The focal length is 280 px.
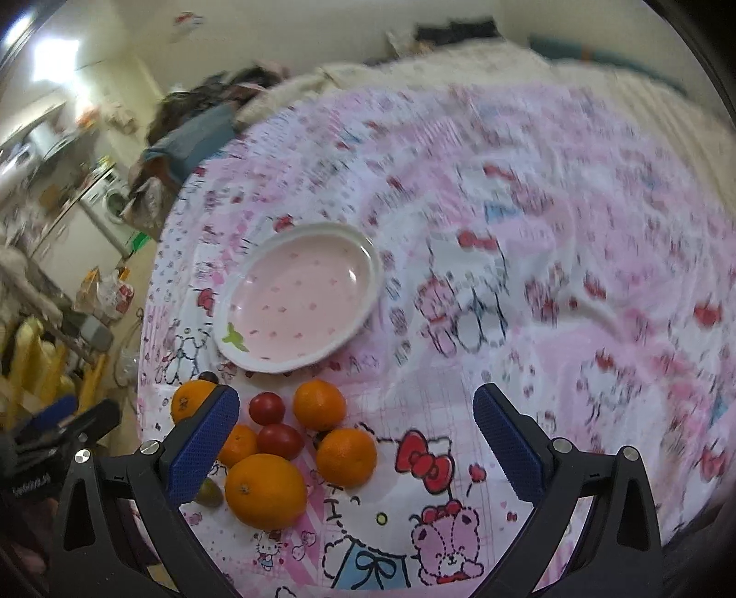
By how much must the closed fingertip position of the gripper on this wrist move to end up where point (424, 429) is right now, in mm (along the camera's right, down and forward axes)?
(49, 54, 62)

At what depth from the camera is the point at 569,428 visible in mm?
148

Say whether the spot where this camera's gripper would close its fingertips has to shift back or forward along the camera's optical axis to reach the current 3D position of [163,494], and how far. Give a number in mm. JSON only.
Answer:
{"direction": "back", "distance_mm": 84}

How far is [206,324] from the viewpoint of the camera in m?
0.307

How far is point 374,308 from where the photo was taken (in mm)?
271

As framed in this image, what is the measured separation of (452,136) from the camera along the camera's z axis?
42.0 cm

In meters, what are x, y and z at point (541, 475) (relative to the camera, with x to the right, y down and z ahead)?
(0.049, 0.045, 0.054)

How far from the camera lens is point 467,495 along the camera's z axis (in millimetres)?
142

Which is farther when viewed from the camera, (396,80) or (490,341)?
(396,80)

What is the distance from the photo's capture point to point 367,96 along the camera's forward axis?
1.994 ft

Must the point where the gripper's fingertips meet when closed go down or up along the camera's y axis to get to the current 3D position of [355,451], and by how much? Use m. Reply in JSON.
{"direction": "down", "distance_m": 0.061}

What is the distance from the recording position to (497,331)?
0.224 metres

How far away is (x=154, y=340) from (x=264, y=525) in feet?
1.166

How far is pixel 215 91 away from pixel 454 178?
856 millimetres

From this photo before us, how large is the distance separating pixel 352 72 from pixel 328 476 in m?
1.050

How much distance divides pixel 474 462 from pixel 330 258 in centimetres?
26.3

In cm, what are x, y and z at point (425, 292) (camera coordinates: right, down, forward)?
(6.5, -1.3, 26.3)

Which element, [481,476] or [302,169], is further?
[302,169]

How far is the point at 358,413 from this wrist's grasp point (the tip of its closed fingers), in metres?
0.099

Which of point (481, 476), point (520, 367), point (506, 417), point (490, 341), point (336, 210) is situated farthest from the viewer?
point (336, 210)

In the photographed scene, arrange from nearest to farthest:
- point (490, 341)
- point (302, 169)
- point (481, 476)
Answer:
point (481, 476) < point (490, 341) < point (302, 169)

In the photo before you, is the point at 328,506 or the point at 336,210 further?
the point at 336,210

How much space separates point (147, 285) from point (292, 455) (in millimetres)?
1876

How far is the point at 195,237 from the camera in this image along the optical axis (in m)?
0.436

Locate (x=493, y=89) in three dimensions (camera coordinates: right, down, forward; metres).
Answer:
(0.386, -0.616, 0.559)

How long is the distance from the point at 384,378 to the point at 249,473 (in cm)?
12.9

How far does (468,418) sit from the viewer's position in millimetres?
185
